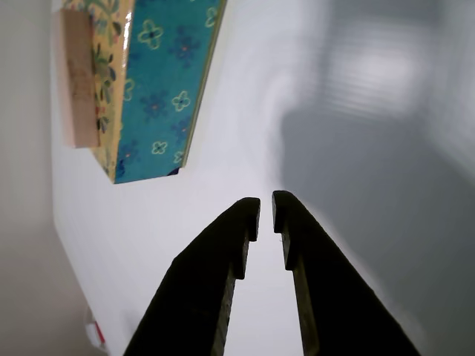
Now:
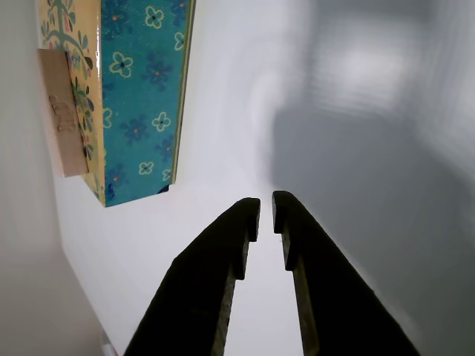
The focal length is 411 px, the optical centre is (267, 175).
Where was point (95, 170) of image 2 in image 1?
[108, 144]
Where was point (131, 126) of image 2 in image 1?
[151, 102]
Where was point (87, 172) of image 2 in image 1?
[98, 145]
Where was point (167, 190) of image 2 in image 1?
[177, 173]
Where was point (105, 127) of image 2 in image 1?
[125, 100]
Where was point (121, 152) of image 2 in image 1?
[136, 128]
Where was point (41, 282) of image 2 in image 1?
[39, 252]
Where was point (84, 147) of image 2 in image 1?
[98, 119]
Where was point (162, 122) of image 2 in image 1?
[181, 101]
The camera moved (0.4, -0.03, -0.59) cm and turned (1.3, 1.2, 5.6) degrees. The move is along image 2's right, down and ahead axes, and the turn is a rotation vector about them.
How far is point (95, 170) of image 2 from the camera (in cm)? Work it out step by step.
Same point in image 1: (108, 144)
Lens distortion: too large to triangulate
Estimated depth ≈ 21.2 cm
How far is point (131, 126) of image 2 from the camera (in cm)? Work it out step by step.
Same point in image 1: (151, 102)
Lens distortion: too large to triangulate
Estimated depth ≈ 21.0 cm
